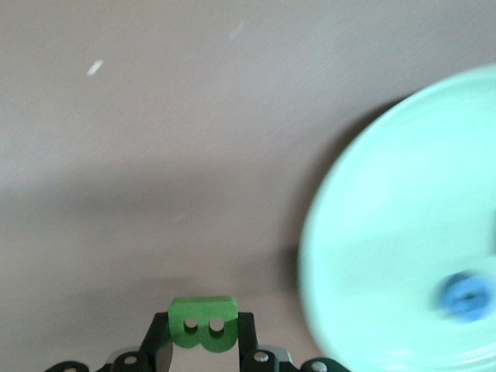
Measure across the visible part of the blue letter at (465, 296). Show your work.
Actual size ≈ 2.9 cm
Edge pixels: (458, 317), (473, 274)
Apparent size = √((473 - 458)² + (317 - 274)²) = 46 px
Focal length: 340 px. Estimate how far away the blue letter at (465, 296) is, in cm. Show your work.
Depth = focal length · actual size / apparent size = 340 · 2.9 / 46 = 21.4 cm
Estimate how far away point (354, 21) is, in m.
0.183
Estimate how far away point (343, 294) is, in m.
0.207
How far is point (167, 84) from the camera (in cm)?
18.9
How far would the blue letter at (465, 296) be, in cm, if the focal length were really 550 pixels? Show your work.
Depth = focal length · actual size / apparent size = 550 · 2.9 / 46 = 34.7 cm
